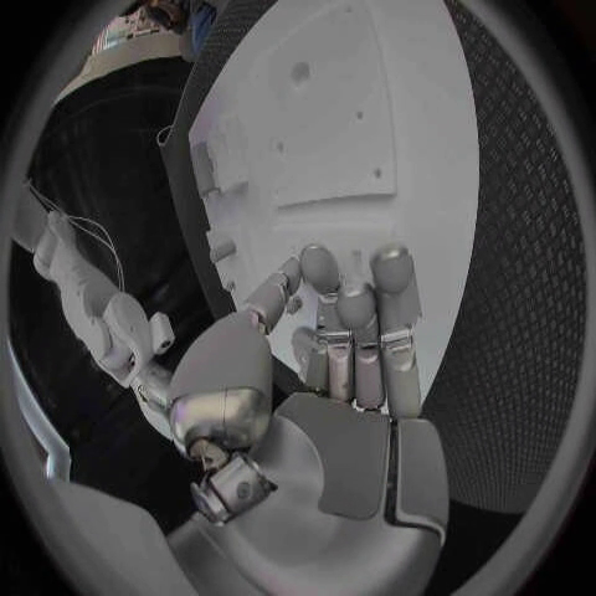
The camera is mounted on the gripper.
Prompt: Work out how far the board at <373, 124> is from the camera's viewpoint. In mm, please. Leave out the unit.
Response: 71

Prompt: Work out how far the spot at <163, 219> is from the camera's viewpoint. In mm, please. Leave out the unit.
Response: 769

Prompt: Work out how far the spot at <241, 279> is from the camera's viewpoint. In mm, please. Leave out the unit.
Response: 250

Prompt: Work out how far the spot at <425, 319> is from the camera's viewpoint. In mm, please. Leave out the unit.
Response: 104

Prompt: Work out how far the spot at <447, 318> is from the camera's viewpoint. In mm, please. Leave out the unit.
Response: 92

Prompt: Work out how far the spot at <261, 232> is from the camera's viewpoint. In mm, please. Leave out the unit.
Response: 184

